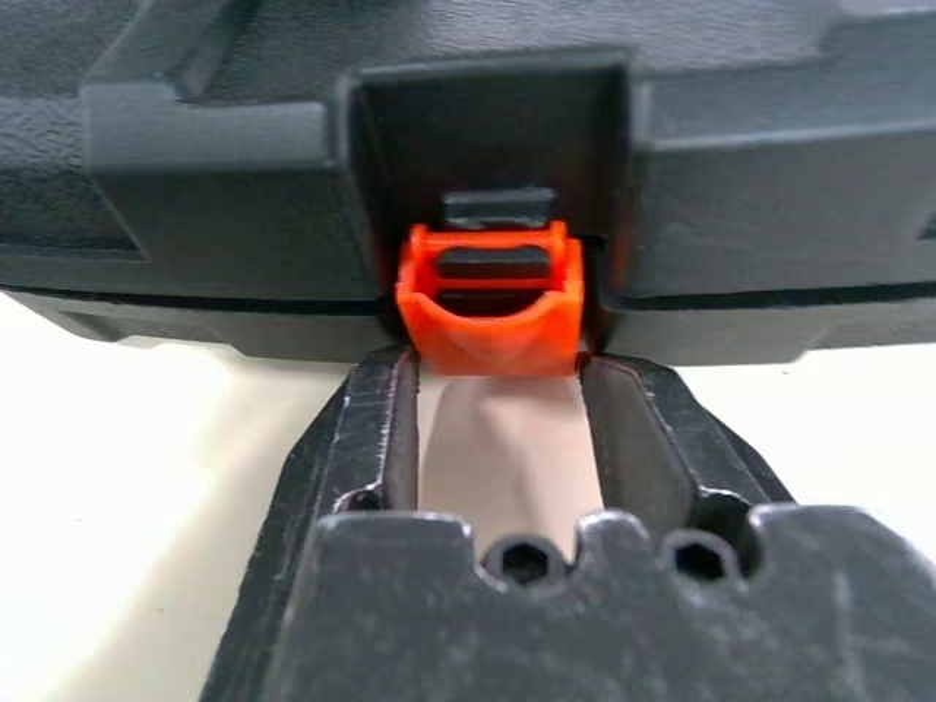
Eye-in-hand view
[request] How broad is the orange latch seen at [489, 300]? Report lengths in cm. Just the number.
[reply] 2.6
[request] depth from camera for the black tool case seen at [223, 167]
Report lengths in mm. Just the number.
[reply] 69
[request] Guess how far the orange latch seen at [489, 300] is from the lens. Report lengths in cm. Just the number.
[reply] 8.5
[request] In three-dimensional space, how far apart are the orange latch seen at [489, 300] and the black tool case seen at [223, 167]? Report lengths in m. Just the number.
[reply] 0.039
